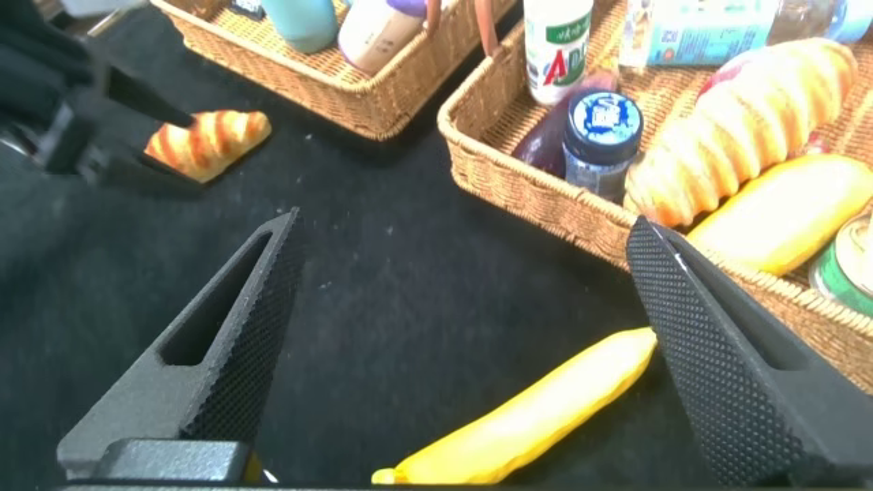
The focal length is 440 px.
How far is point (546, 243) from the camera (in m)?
0.356
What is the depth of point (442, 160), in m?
0.418
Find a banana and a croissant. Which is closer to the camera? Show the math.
Banana: at (531, 423), depth ≈ 26.8 cm
Croissant: at (206, 141), depth ≈ 45.2 cm
Comparison: 26.8 < 45.2
Closer: banana
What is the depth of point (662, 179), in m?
0.280
